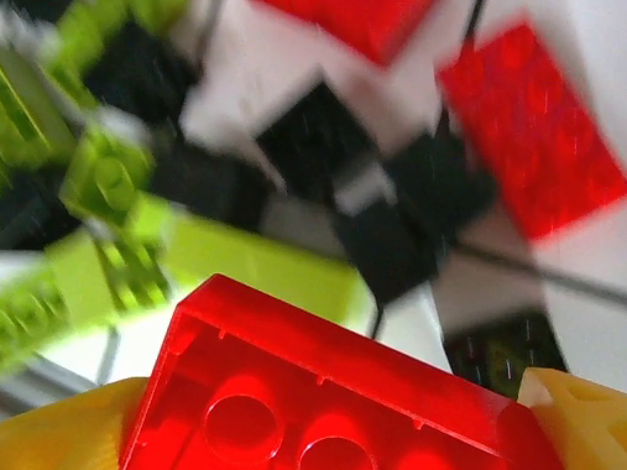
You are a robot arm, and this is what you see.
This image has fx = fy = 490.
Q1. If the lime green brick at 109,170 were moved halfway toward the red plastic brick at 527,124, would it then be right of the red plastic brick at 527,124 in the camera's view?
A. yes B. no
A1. B. no

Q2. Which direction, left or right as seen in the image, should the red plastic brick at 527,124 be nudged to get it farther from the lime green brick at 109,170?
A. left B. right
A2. B. right

